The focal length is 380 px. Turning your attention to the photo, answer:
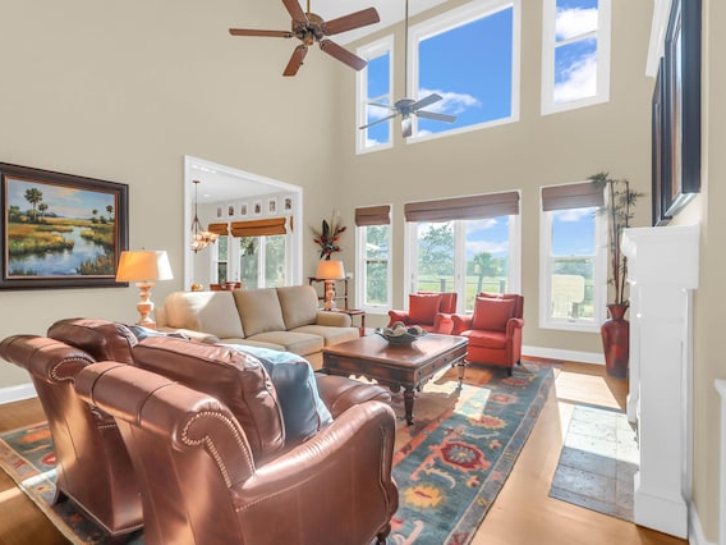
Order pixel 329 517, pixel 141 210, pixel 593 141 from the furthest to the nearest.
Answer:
pixel 593 141, pixel 141 210, pixel 329 517

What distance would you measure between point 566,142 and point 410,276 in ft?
9.65

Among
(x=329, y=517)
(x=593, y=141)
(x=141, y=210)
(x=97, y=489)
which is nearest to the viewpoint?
(x=329, y=517)

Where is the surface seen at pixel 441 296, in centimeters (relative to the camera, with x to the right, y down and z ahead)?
(110, 33, 534)

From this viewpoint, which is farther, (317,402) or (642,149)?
(642,149)

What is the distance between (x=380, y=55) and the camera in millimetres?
6858

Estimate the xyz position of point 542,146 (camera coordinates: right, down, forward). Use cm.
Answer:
(247, -174, 528)

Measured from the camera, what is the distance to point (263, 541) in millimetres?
1055

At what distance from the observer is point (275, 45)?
5.74m

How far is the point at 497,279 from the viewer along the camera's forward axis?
226 inches

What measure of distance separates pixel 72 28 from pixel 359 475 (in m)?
4.80

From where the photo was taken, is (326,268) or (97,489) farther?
(326,268)

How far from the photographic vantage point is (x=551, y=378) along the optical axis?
4200 millimetres

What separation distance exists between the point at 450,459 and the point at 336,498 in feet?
4.46

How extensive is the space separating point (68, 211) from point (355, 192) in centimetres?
445

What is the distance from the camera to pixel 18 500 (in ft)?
6.23

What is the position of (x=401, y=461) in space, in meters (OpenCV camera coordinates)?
(0.24, 1.18, 2.38)

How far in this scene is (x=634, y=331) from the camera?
3.01m

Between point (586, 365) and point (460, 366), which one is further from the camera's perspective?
point (586, 365)

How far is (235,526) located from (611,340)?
4433 millimetres

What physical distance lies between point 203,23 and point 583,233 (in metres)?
5.65

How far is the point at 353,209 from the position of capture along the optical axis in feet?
22.9

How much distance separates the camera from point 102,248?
385 cm
